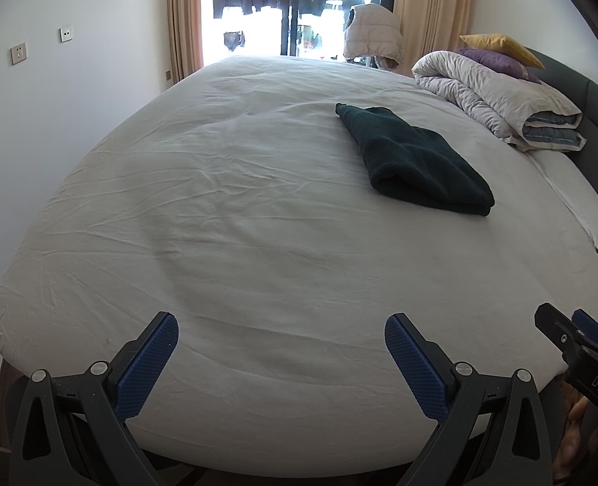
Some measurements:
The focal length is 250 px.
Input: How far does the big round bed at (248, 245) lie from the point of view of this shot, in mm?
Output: roughly 255 mm
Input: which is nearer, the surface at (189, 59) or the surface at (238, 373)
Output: the surface at (238, 373)
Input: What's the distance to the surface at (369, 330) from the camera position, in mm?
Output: roughly 208 mm
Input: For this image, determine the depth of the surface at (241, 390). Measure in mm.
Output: roughly 164 mm
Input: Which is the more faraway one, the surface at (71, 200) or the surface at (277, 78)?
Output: the surface at (277, 78)
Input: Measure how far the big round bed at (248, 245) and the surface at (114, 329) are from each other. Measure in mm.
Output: roughly 160 mm
